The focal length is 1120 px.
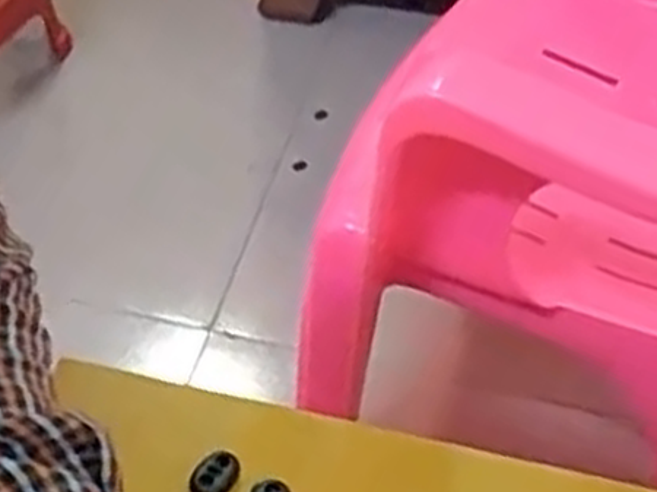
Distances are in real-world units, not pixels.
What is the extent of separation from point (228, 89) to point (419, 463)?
130.2cm

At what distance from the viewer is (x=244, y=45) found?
5.474 feet

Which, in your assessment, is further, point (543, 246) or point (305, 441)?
point (543, 246)

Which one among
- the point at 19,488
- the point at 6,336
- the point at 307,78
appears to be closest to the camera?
the point at 19,488

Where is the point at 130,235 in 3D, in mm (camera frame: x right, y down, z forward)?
(-303, -16, 1712)

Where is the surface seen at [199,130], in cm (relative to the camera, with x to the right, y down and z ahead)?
(-19.3, -17.1, 167.9)

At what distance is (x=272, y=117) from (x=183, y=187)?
0.174 m

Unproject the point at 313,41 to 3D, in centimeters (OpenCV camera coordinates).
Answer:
(-2.2, -28.1, 157.2)

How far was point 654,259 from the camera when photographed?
819 millimetres

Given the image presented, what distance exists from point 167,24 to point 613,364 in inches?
45.13

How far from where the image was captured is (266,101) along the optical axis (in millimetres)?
1637

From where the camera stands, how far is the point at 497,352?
100.8 centimetres

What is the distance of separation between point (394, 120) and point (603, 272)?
0.264 meters

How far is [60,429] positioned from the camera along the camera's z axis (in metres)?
0.341

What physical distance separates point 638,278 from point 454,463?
423 millimetres

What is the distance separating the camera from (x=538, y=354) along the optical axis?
975 millimetres

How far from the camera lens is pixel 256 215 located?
1.608 meters

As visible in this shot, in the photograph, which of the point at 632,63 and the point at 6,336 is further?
the point at 632,63

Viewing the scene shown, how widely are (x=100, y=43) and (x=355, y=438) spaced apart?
1432mm

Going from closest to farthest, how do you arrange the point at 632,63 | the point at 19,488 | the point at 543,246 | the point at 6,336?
the point at 19,488, the point at 6,336, the point at 543,246, the point at 632,63

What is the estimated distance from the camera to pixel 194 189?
1.664m

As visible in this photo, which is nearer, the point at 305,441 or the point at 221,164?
the point at 305,441

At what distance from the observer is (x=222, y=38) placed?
1682 millimetres
